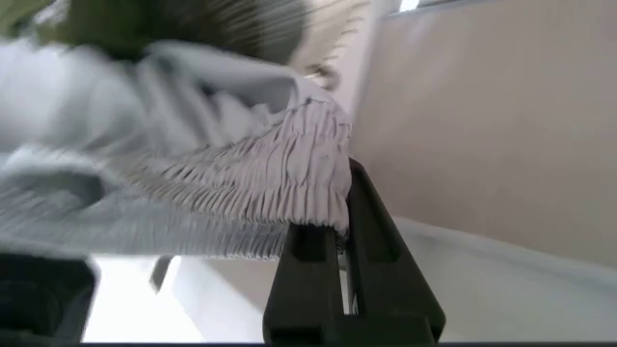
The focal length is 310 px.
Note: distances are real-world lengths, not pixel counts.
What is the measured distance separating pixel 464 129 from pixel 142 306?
1.065m

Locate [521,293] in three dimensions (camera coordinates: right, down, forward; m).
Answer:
(0.535, 0.299, 0.770)

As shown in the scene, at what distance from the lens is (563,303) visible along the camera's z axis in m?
0.713

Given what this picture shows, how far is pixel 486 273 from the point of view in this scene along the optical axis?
2.738 feet

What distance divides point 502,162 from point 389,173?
1.144 feet

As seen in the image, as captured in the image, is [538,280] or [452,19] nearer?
[538,280]

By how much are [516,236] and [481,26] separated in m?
0.682

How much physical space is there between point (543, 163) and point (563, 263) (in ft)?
0.863

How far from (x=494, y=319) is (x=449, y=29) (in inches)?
36.49

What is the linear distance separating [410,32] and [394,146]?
1.457ft

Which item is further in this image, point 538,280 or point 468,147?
point 468,147

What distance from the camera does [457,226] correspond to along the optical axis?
92.7 cm

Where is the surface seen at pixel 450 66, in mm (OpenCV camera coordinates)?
(486, -365, 1051)

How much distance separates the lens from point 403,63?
1162 millimetres

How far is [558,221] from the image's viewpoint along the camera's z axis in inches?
30.62

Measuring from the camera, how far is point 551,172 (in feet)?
2.669

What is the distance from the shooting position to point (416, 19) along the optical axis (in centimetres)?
116.1

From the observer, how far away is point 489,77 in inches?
38.10

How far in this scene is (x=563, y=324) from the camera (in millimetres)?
703

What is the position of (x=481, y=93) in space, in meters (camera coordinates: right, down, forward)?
(0.547, -0.256, 0.971)

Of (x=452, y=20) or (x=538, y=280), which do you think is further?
(x=452, y=20)
